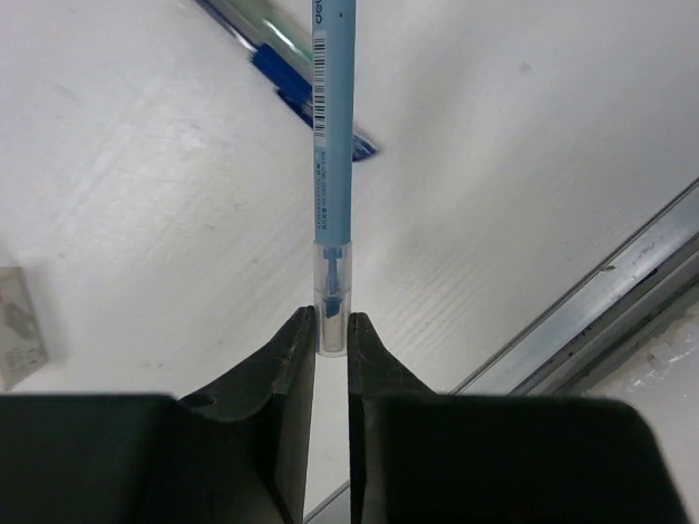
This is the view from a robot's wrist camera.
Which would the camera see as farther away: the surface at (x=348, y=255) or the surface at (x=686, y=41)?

The surface at (x=686, y=41).

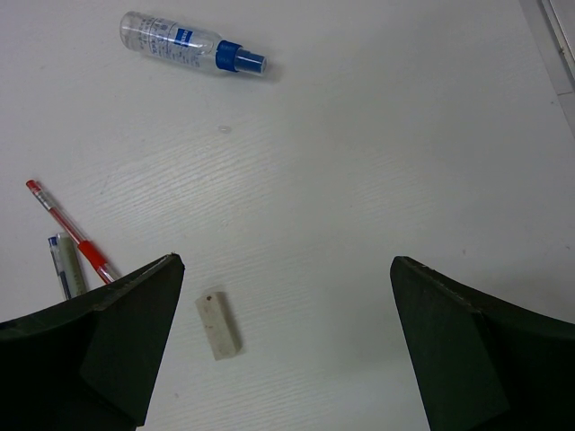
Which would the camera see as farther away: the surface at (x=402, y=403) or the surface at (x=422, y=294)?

The surface at (x=402, y=403).

